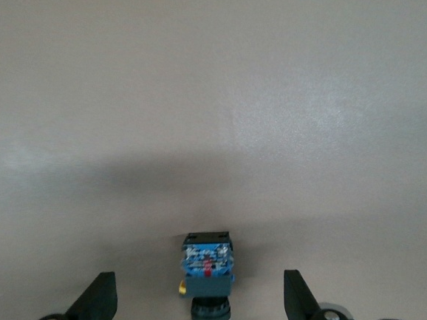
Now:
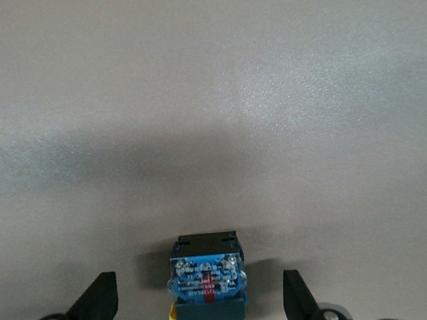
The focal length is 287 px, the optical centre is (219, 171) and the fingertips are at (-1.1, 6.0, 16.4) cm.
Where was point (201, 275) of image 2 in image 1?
[203, 257]
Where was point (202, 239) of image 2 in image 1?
[204, 235]
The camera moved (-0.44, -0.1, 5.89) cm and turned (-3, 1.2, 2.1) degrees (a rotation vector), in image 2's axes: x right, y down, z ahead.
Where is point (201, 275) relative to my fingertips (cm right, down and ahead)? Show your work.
Match in image 1: (203, 257)
Lens distortion: small
Without the rotation = (203, 257) rotated by (3, -1.2, -2.1) degrees = (200, 242)
Shift in y = 242 - 275 = -33 px
Pixels from centre = 242 - 171 = 71 px
Depth = (focal length * move down - pixels from centre * move ahead) / shift = (287 * (-0.1) - 71 * 5.89) / (-33) = (-28.7 - 418.19) / (-33) = -446.89 / (-33) = 13.5 cm
Right of the camera = (x - centre x) * depth / focal length = (201 - 219) * 13.5 / 287 = -0.8 cm
Down from the camera = (y - centre y) * depth / focal length = (275 - 171) * 13.5 / 287 = 4.9 cm
From the fingertips = (right, down, depth) - fingertips = (-0.8, 4.9, 13.5) - (-1.1, 6.0, 16.4) = (0.3, -1.1, -2.9) cm
Between the fingers? maybe
